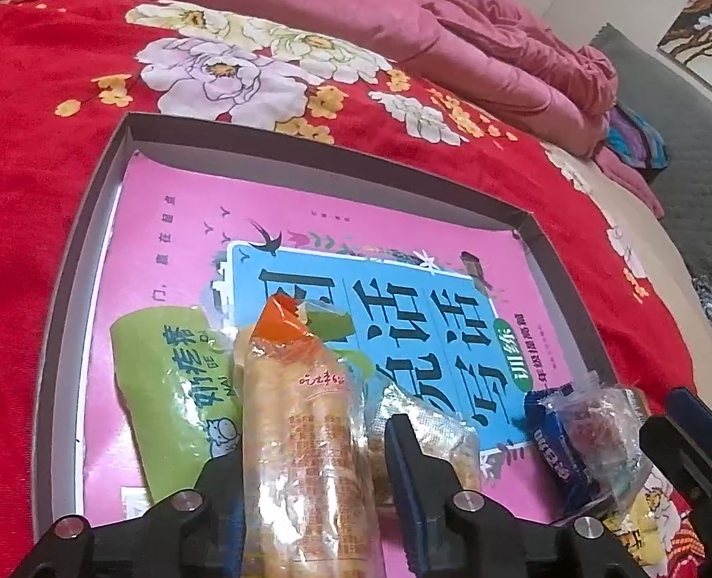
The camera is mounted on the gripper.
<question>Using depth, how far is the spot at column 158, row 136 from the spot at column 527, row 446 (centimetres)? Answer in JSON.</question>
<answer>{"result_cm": 26}</answer>
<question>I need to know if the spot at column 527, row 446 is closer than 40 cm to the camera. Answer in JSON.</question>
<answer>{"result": true}</answer>
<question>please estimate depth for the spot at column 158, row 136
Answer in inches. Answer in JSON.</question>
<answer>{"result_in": 7}</answer>
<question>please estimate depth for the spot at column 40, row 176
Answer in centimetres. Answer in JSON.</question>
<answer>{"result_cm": 15}</answer>
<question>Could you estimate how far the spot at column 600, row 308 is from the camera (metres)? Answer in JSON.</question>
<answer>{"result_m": 0.32}</answer>
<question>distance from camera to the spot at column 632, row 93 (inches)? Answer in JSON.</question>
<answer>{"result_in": 55}</answer>
